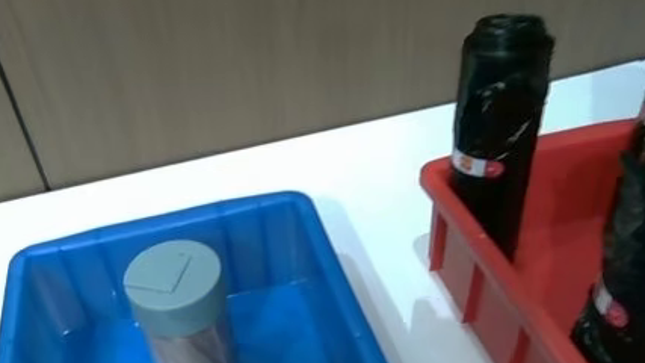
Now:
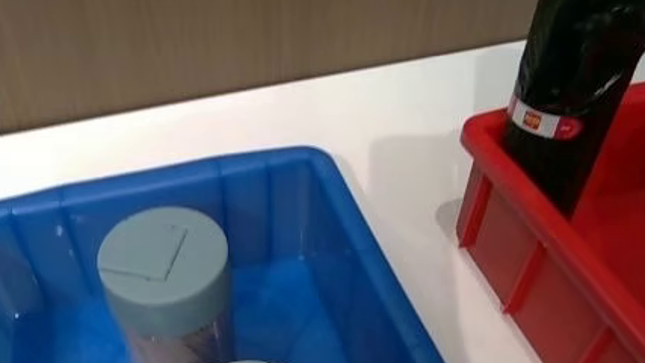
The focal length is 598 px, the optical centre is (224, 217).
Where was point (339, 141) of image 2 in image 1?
[338, 186]
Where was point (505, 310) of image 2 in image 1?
[463, 320]
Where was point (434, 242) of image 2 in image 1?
[410, 267]
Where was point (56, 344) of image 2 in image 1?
[97, 353]
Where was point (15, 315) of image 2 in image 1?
[65, 331]
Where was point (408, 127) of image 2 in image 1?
[396, 171]
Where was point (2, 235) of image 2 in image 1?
[54, 266]
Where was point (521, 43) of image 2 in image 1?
hidden
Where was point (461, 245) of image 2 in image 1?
[431, 269]
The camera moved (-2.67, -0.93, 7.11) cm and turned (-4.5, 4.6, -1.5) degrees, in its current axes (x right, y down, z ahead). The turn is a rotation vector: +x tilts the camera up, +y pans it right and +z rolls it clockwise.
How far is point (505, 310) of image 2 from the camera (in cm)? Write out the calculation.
In image 1: (463, 320)
Lens distortion: small
With the camera's turn undone = (463, 320) rotated by (4.5, -4.6, 1.5) degrees = (405, 275)
Shift in x = 405 − 505 = -100 px
Pixels from centre = 405 − 224 = 181 px
Depth = (focal length × move right − pixels from centre × move ahead) ÷ shift = (598 × (-2.67) − 181 × 7.11) ÷ (-100) = (-1596.66 − 1286.91) ÷ (-100) = -2883.57 ÷ (-100) = 28.8 cm
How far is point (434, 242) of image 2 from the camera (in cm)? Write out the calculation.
In image 1: (410, 267)
Lens distortion: small
With the camera's turn undone = (410, 267) rotated by (4.5, -4.6, 1.5) degrees = (357, 223)
Shift in x = 357 − 434 = -77 px
Pixels from centre = 357 − 224 = 133 px
Depth = (focal length × move right − pixels from centre × move ahead) ÷ shift = (598 × (-2.67) − 133 × 7.11) ÷ (-77) = (-1596.66 − 945.63) ÷ (-77) = -2542.29 ÷ (-77) = 33.0 cm
